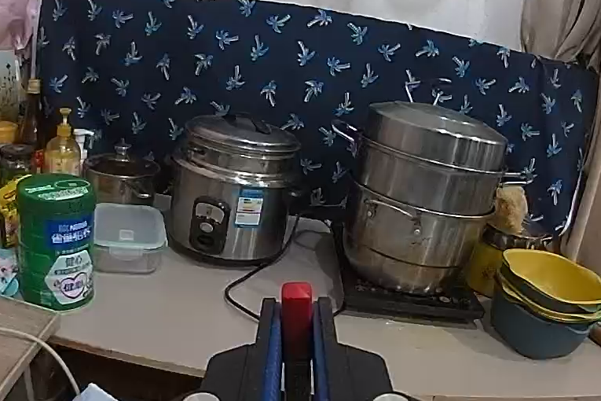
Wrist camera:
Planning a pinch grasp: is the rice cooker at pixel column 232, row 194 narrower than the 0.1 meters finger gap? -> No.
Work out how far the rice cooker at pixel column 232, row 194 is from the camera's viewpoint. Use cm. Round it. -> 88 centimeters.
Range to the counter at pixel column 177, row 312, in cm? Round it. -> 75 centimeters.
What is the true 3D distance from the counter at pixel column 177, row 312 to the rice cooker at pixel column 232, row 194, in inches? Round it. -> 9 inches.
